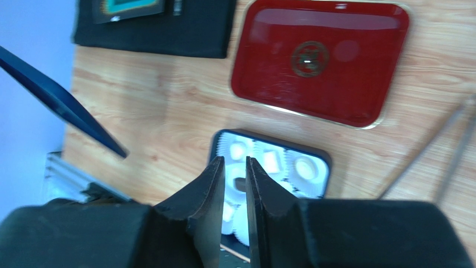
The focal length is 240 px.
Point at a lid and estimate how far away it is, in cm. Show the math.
Location: (319, 48)
Edges: (242, 31), (394, 70)
Apparent size = √((394 − 242)² + (70 − 31)²) = 157 px
Actual size ≈ 23.5 cm
Distance = focal length × actual size ÷ apparent size = 240 × 23.5 ÷ 157 = 35.9 cm
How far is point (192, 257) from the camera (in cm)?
5.9
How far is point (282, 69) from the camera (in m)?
0.387
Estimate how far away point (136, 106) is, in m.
0.544
